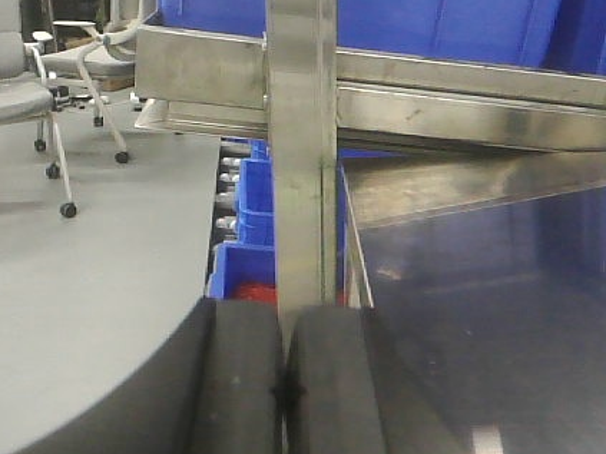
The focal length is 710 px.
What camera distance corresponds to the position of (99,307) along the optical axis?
1963 mm

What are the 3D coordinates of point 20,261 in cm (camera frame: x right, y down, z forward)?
(-86.9, 10.6, 217.9)

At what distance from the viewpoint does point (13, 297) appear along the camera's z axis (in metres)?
2.00

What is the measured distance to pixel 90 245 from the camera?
230.9cm

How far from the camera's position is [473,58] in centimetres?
80.9

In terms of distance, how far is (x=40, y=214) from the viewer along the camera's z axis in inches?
99.39

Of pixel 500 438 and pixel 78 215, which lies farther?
pixel 78 215

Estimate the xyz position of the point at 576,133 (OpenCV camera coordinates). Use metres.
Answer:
(0.267, -0.092, 0.712)

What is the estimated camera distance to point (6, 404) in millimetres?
1588

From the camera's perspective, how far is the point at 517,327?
0.41 meters

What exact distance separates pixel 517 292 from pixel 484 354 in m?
0.08

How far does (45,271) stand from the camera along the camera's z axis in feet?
6.98

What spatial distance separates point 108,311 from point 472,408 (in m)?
1.72

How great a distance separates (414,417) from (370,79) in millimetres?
631

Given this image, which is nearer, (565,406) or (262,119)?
(565,406)

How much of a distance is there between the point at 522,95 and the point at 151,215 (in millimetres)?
1980

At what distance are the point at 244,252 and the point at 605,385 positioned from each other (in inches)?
30.60

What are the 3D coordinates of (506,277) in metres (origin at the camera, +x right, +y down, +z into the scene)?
(0.130, 0.032, 0.467)

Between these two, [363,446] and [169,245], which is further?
[169,245]

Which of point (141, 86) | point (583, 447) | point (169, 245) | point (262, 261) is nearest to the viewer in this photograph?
point (583, 447)

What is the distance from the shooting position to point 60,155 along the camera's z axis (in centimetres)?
256.1

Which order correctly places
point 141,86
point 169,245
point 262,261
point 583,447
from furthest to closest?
point 169,245, point 262,261, point 141,86, point 583,447

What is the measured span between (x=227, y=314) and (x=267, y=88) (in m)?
0.56
